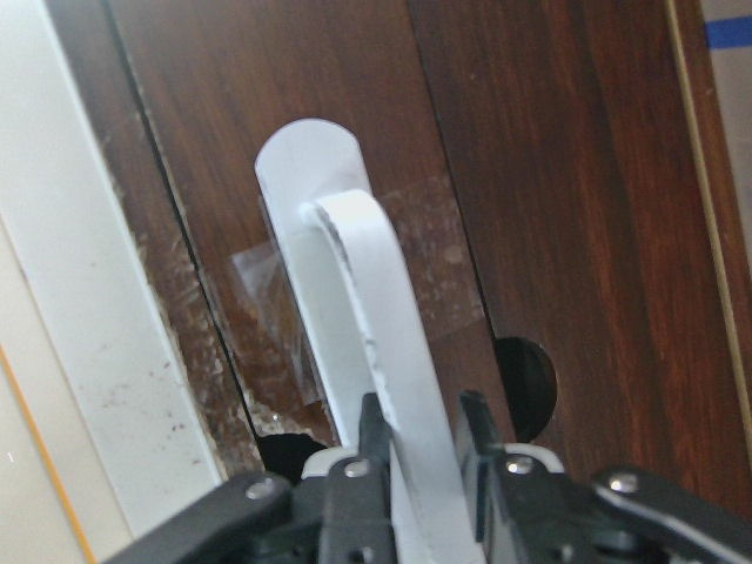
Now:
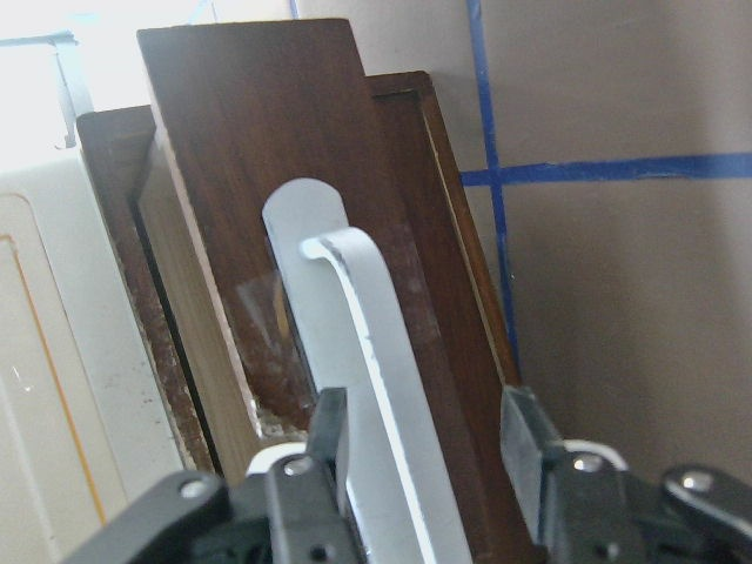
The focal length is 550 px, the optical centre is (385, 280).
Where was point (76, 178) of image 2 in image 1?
[25, 16]
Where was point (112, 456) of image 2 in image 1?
[122, 518]
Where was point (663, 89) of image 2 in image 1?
out of view
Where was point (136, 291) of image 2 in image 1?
[147, 239]
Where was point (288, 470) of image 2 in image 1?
on the gripper
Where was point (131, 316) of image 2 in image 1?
[141, 282]
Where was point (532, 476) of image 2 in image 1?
on the gripper
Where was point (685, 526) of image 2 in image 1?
on the gripper
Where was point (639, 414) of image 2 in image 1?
out of view
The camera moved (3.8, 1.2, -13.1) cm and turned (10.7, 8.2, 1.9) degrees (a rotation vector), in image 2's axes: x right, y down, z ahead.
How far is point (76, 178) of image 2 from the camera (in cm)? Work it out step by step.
Same point in image 1: (25, 16)
Lens distortion: small
Corrected for the turn = (25, 16) rotated by (-10.7, -8.2, -1.9) degrees = (-76, 125)
Shift in x = -76 - 76 = -152 px
Pixels from centre = -76 - 385 = -461 px
Depth = (focal length × move right - pixels from centre × move ahead) / shift = (550 × 3.8 - (-461) × (-13.1)) / (-152) = (2090 - 6039.1) / (-152) = -3949.1 / (-152) = 26.0 cm
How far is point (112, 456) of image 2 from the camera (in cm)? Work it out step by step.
Same point in image 1: (122, 518)
Lens distortion: small
Corrected for the turn = (122, 518) rotated by (-10.7, -8.2, -1.9) degrees = (-10, 695)
Shift in y = 695 - 456 = 239 px
Pixels from centre = 695 - 280 = 415 px
Depth = (focal length × move down - pixels from centre × move ahead) / shift = (550 × 1.2 - 415 × (-13.1)) / 239 = (660 - (-5436.5)) / 239 = 6096.5 / 239 = 25.5 cm
